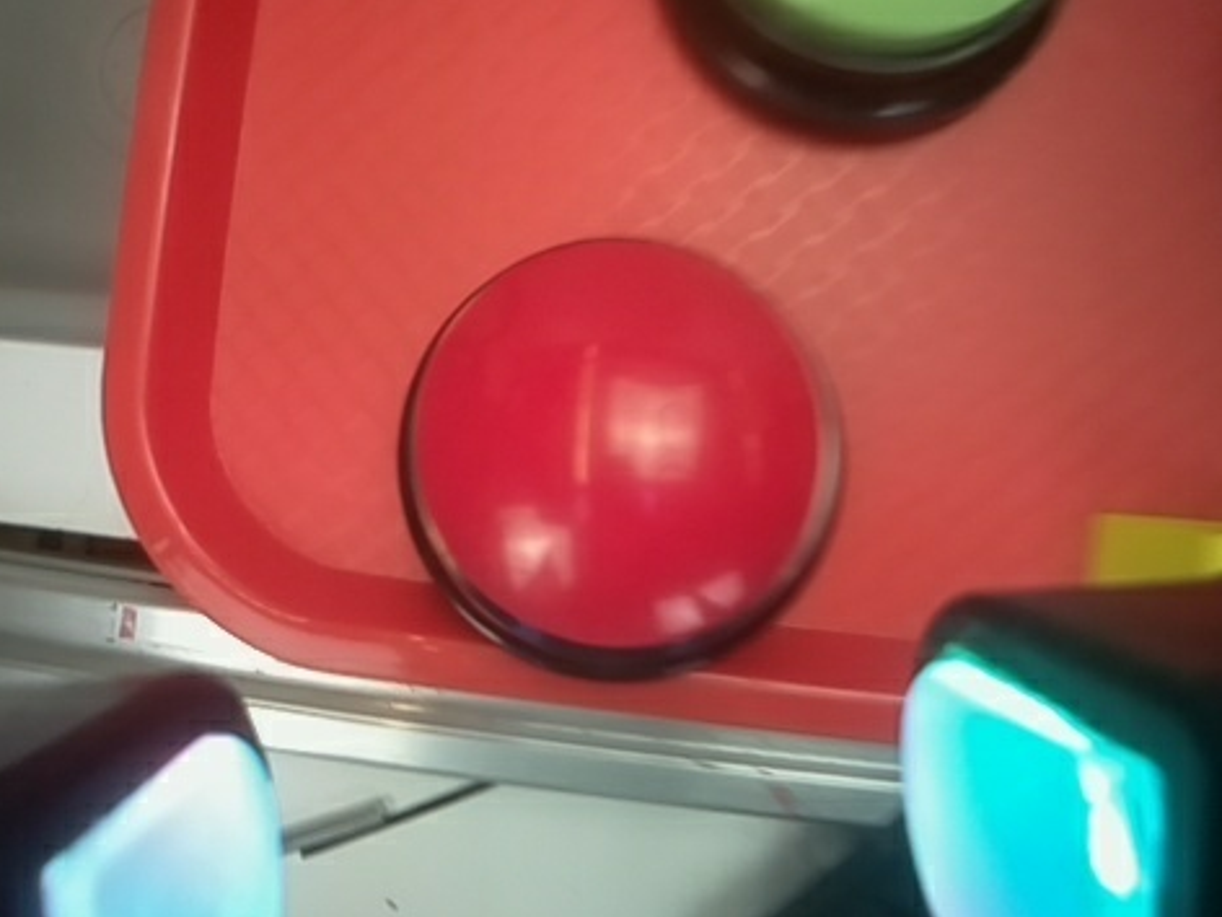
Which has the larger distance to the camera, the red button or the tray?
the tray
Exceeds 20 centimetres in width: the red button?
no
